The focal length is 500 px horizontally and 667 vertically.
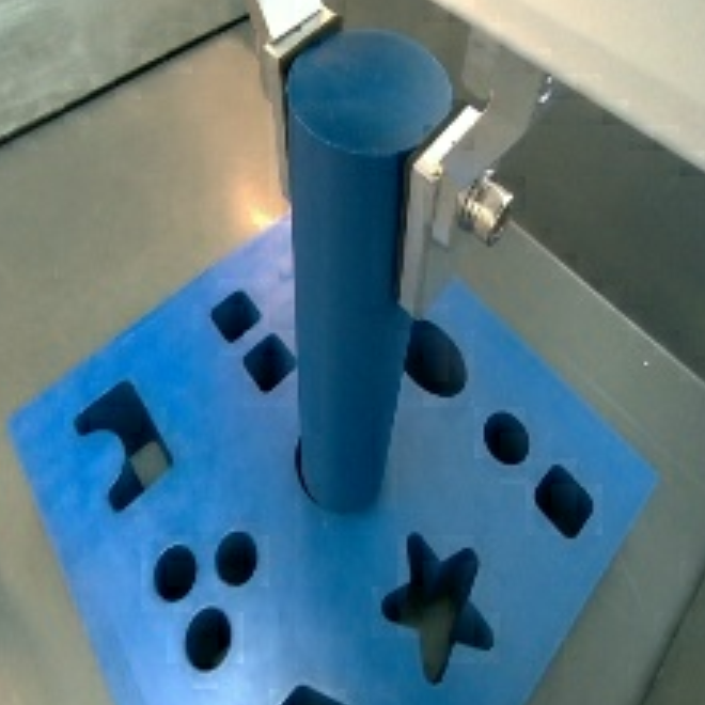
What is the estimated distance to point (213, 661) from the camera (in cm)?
23.2

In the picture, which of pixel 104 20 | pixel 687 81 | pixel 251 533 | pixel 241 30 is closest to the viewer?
pixel 687 81

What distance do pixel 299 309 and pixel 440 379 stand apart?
0.169m

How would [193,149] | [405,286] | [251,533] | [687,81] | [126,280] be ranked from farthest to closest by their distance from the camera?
1. [193,149]
2. [126,280]
3. [251,533]
4. [405,286]
5. [687,81]

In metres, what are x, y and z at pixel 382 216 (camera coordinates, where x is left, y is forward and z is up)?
(-0.007, 0.114, 0.023)

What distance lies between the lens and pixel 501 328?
279 millimetres

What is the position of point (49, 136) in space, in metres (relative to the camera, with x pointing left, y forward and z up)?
(0.270, 0.429, 0.145)

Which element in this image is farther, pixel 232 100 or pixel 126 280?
pixel 232 100

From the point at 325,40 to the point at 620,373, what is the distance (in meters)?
0.285

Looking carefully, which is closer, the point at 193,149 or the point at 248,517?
the point at 248,517

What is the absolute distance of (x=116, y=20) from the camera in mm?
462

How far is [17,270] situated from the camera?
1.169ft

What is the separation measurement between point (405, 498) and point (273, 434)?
67mm

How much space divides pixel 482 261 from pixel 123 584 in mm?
282

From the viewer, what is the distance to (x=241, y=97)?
0.463 m

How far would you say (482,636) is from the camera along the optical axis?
214 millimetres

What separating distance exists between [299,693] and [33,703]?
136 millimetres

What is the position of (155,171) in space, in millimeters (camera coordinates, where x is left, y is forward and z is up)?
(166, 412, 115)

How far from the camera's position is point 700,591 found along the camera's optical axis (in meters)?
0.258

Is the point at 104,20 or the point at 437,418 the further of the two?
the point at 104,20

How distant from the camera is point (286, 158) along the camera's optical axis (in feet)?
0.414

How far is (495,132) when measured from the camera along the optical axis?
10.4cm

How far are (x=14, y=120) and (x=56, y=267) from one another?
0.146 metres
